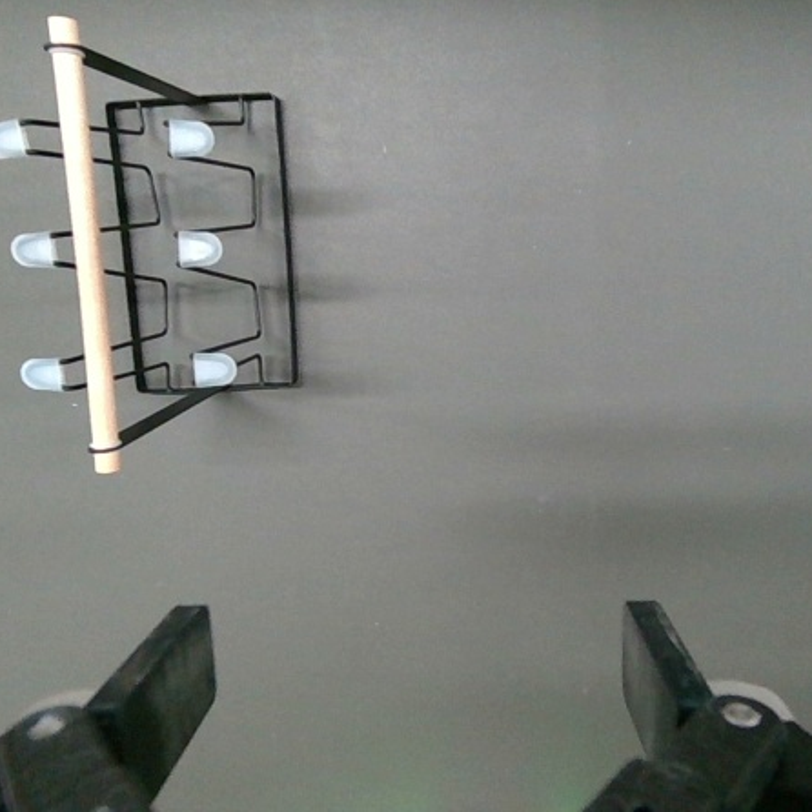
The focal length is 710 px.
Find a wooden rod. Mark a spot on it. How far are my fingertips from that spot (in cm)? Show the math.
Where the fingertips would meet: pixel (420, 649), depth ≈ 16.4 cm
Wooden rod: pixel (84, 241), depth ≈ 35.6 cm
Forward = object depth - fingertip depth = 35.6 - 16.4 = 19.2 cm
Right of the fingertips ≈ -18.2 cm
Down from the fingertips ≈ -13.4 cm
Straight-line distance = √(forward² + right² + down²) = √(19.2² + (-18.2)² + (-13.4)²) = 29.7 cm
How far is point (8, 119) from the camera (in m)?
0.545
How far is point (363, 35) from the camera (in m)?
0.525
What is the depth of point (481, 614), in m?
0.611
